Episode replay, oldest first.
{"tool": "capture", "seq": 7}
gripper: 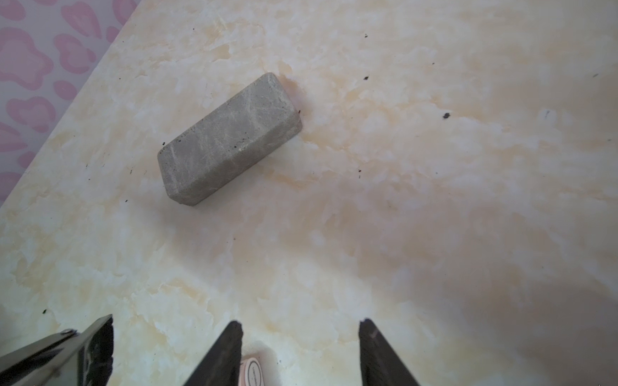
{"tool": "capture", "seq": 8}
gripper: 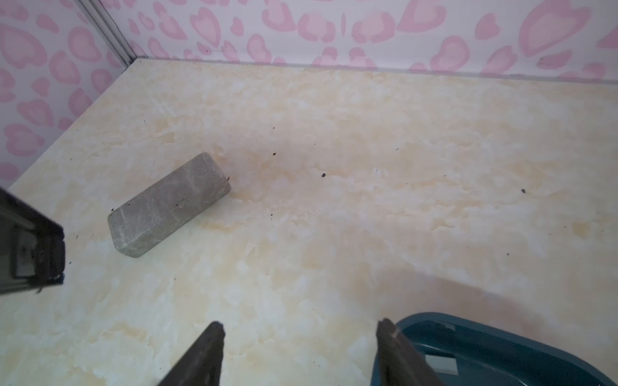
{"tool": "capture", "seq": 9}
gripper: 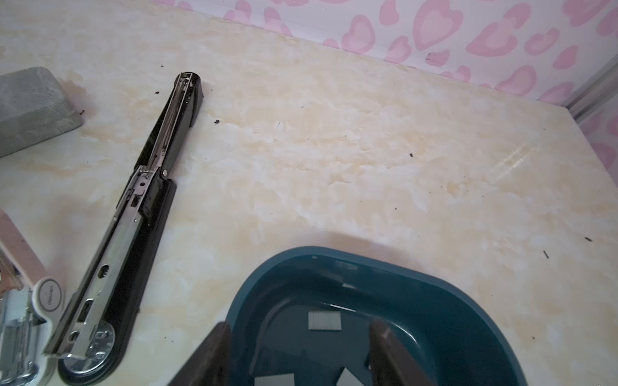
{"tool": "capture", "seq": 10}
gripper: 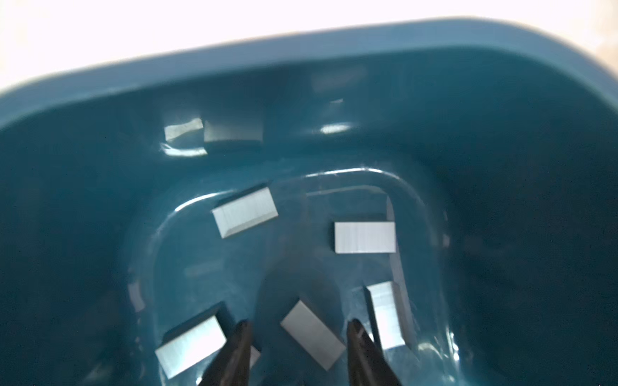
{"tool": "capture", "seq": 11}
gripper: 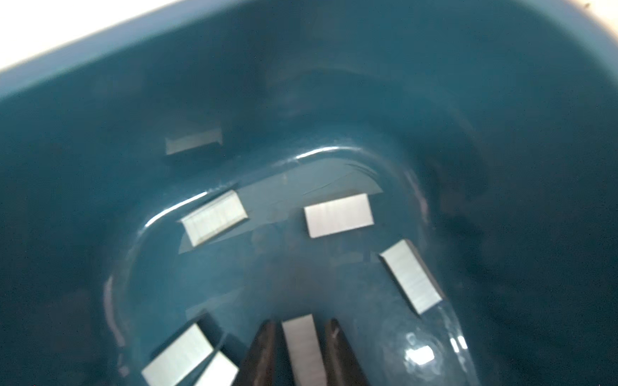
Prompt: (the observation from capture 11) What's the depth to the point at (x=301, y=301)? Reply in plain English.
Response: Looks like 3.8 inches.

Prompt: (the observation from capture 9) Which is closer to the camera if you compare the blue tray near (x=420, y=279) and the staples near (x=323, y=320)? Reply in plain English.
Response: I'd say the blue tray.

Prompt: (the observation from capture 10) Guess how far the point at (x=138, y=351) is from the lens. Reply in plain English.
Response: Around 3.6 inches.

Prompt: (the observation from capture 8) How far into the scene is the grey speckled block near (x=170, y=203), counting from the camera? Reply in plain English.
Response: I'd say 12.3 inches.

